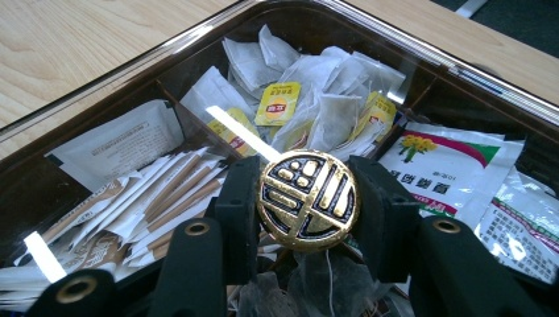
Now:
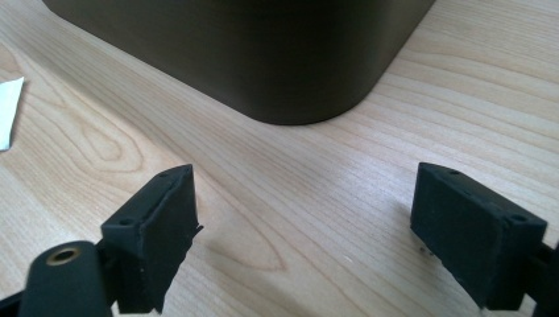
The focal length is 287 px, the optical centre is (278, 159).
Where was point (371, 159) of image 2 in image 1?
out of view
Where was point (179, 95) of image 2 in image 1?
out of view
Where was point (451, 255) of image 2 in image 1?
on the gripper
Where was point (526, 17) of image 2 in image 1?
out of view
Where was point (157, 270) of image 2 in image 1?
on the gripper
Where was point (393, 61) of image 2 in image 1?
out of view
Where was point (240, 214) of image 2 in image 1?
out of view
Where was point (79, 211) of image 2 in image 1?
out of view
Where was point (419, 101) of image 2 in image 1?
out of view
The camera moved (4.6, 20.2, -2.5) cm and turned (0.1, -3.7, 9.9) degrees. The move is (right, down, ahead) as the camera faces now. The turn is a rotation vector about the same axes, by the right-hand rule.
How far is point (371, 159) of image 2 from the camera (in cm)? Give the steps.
Match in image 1: out of view, so can't triangulate
Estimated depth ~ 11.8 cm
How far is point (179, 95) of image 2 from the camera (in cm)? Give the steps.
Match in image 1: out of view, so can't triangulate
Estimated depth ~ 14.6 cm
